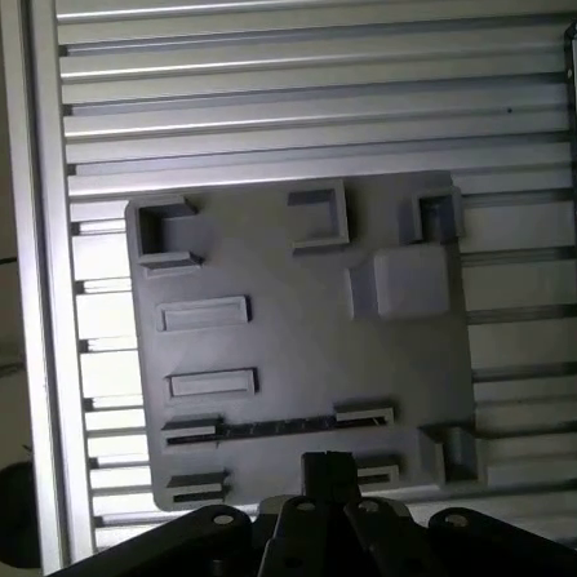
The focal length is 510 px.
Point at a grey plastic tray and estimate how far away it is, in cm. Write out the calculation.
Position in the image: (301, 316)
Edges: (140, 354), (465, 326)
Span in pixels = √((465 - 140)² + (354 - 326)²) = 326 px
Real span ≈ 21.5 cm
Distance from the camera = focal length × real span / span in pixels = 510 × 21.5 / 326 = 33.6 cm
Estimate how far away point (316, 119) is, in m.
0.34
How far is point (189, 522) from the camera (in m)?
0.11
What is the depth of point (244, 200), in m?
0.34
